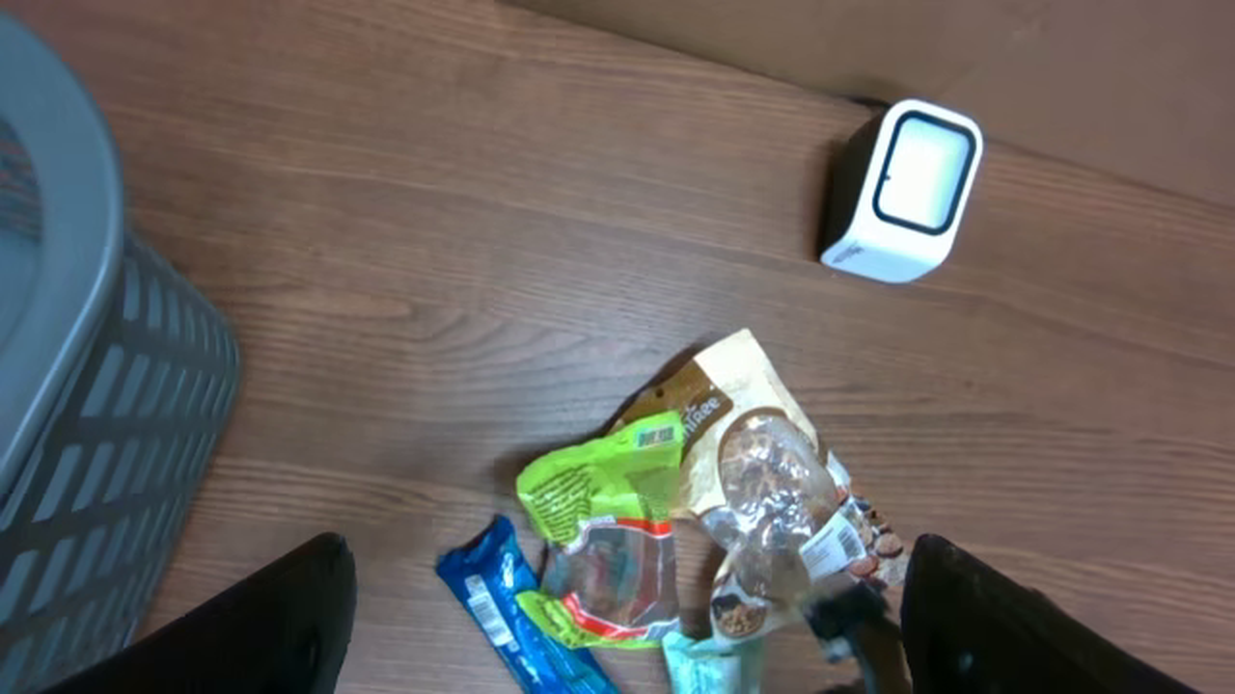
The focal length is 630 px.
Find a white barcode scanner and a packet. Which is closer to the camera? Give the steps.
White barcode scanner: at (907, 166), depth ~ 47.0 cm
Packet: at (599, 488), depth ~ 40.3 cm
Depths: 40.3 < 47.0
Closer: packet
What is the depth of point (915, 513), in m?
0.522
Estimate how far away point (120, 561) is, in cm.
29.6
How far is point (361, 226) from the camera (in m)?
0.451
